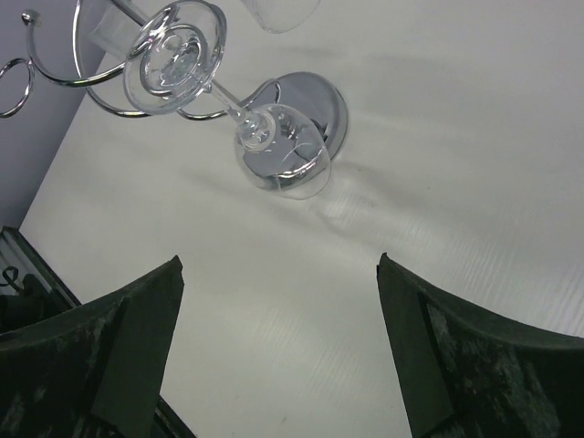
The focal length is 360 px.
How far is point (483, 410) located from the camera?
68 mm

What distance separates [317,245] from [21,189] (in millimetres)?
735

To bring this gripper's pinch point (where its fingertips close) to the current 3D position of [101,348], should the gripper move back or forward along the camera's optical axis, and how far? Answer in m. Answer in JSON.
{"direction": "back", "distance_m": 0.062}

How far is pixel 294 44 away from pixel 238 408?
45.4 centimetres

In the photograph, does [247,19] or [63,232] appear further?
[63,232]

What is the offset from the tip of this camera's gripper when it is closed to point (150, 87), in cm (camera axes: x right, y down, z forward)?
(-7.7, -9.7, 5.5)

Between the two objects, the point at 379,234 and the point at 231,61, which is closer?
the point at 379,234

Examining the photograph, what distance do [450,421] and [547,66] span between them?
1.158 feet

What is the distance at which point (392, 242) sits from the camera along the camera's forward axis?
1.134 feet

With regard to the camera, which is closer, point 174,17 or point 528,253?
point 174,17

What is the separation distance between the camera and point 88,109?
2.378 ft

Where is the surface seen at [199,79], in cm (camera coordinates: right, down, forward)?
(-5.0, -7.5, 18.8)

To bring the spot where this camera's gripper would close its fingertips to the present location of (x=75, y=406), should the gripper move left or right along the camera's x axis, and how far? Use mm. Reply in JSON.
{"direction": "left", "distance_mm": 42}

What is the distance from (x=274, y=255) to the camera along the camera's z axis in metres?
0.410

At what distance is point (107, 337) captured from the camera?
3.53 inches

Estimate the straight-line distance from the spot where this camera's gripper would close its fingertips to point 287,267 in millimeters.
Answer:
250

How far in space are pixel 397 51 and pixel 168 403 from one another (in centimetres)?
49.4

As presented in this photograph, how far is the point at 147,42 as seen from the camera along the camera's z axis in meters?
0.208

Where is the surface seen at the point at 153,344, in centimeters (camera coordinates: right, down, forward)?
(-4.7, 4.1, 11.8)

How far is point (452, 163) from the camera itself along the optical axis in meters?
0.336

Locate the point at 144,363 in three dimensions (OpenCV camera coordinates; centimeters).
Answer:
(-4.7, 4.4, 11.0)

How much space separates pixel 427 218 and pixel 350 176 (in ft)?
0.308

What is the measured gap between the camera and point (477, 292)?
0.299m

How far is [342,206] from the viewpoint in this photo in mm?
382

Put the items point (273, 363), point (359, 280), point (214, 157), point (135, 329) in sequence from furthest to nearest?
1. point (214, 157)
2. point (273, 363)
3. point (359, 280)
4. point (135, 329)

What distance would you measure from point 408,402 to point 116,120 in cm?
69.9

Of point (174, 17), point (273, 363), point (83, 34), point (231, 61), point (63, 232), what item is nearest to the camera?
point (174, 17)
